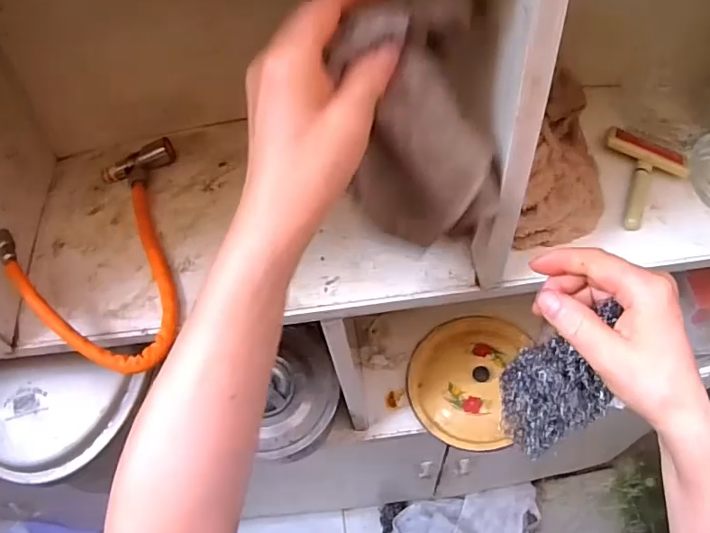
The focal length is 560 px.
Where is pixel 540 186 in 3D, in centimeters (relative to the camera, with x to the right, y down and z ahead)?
(16.6, -7.3, 47.6)

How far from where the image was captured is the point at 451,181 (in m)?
0.338

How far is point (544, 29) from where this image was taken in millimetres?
253

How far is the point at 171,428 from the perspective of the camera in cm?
27.0

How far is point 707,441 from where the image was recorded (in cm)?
26.9

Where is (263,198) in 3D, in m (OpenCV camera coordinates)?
(-0.045, -0.034, 0.269)

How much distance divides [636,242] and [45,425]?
2.197ft

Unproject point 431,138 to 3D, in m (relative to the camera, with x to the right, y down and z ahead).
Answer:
(0.045, -0.076, 0.319)

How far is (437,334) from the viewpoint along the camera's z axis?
832 millimetres

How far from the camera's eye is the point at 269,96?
263 mm

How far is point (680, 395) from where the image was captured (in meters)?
0.273

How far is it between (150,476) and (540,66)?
0.305 metres

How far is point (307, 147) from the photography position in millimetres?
266

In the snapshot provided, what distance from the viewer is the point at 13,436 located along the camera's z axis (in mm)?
556
